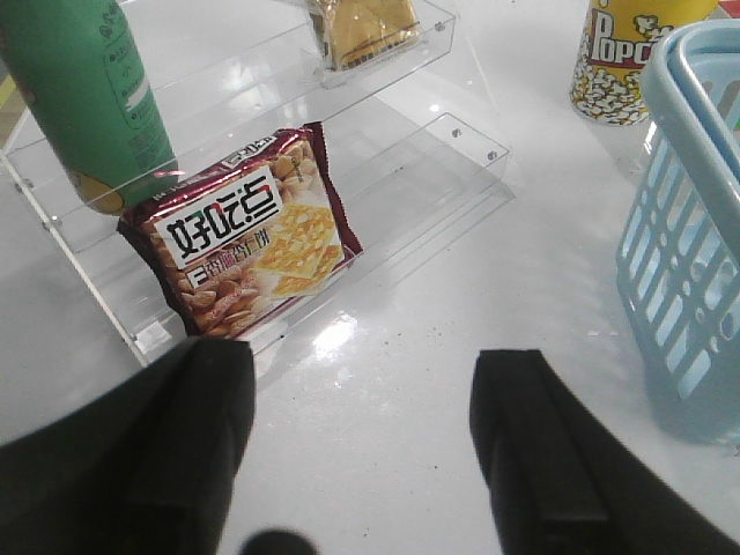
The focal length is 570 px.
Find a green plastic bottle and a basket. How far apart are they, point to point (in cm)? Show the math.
Green plastic bottle: pixel (67, 51), depth ~ 28.4 cm
Basket: pixel (679, 248), depth ~ 34.3 cm
Difference in the image plane ~ 35.0 cm
Depth difference = 34.3 - 28.4 = 5.9 cm
Total distance = sqrt(difference in the image plane**2 + depth difference**2) = sqrt(35.0**2 + 5.9**2) = 35.5 cm
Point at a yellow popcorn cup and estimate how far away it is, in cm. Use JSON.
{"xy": [622, 29], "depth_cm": 50.2}
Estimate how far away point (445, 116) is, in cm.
59.4
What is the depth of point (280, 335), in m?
0.42
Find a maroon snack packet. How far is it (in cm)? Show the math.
Position in the image: (248, 237)
Edges: (161, 284), (334, 190)
Apparent size = sqrt((334 - 161)**2 + (284 - 190)**2) = 197 px
Physical size ~ 13.7 cm
Depth = focal length * physical size / apparent size = 570 * 13.7 / 197 = 39.6 cm
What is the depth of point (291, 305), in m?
0.42
